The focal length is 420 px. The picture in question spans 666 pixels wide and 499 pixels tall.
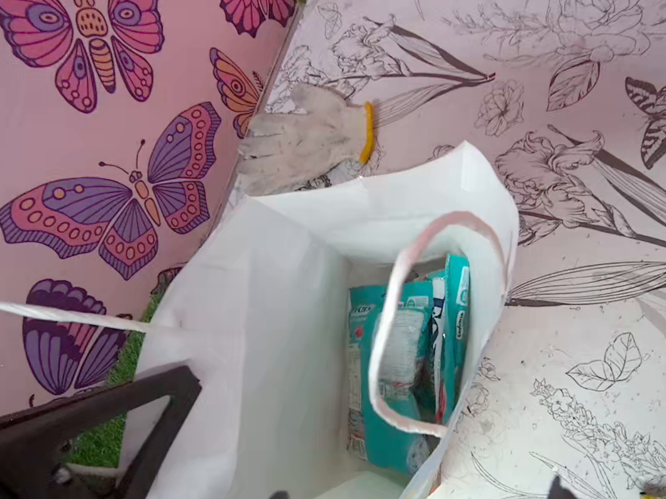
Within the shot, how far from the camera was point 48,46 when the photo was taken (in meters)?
0.543

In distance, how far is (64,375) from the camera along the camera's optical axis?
62.5cm

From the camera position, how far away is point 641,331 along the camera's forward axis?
0.330 meters

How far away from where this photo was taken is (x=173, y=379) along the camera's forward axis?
0.748ft

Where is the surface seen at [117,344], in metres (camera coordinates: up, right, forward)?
(-0.128, -0.293, 0.667)

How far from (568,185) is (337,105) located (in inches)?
12.51

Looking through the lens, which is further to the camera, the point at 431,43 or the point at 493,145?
the point at 431,43

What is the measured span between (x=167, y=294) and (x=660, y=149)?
0.427 meters

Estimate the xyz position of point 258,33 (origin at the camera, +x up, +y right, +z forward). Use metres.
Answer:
(0.319, -0.108, 0.733)

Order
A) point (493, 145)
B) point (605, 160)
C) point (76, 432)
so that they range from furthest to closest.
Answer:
point (493, 145)
point (605, 160)
point (76, 432)

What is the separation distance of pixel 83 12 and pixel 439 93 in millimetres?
411

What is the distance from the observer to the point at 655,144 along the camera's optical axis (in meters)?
0.363

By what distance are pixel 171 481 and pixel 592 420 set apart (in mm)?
326

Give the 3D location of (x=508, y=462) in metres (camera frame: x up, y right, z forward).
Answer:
(-0.186, 0.163, 0.364)

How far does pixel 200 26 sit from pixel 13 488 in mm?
612

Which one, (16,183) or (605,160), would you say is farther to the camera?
(16,183)

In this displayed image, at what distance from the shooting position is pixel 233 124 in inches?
28.97

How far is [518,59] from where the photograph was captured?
0.469m

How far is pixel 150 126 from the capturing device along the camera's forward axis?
640mm

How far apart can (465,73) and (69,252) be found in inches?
20.70

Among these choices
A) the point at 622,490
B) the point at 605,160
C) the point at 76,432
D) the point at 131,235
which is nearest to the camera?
the point at 76,432

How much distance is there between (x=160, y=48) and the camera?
0.628 metres

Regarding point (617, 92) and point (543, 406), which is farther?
point (617, 92)
